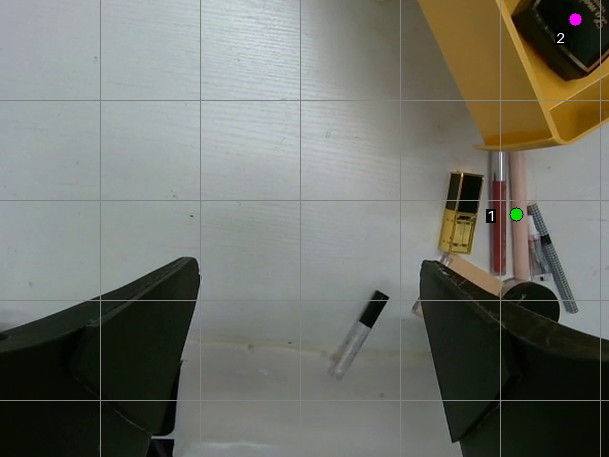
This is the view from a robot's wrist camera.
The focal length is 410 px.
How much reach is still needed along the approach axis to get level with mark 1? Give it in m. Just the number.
0.173
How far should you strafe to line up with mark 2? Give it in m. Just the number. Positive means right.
+0.164
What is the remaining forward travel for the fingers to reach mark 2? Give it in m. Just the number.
0.178
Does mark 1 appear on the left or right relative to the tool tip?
right
